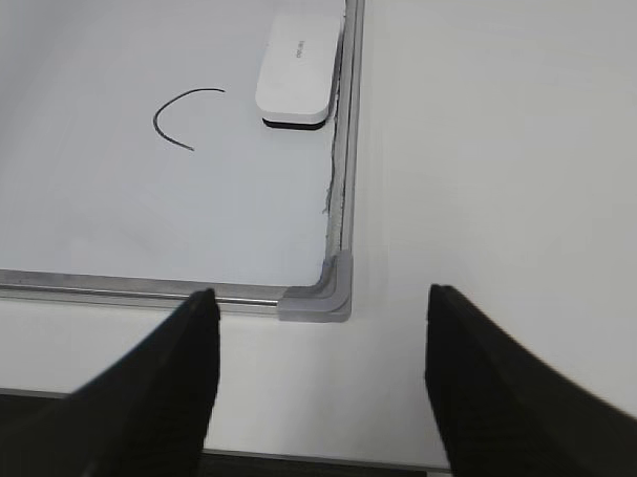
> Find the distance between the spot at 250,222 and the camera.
14.7 in
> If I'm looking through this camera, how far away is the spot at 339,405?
12.0 in
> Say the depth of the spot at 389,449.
11.4 in
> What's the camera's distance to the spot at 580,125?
16.4 in
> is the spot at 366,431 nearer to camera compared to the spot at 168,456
no
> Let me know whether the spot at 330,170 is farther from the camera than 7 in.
yes
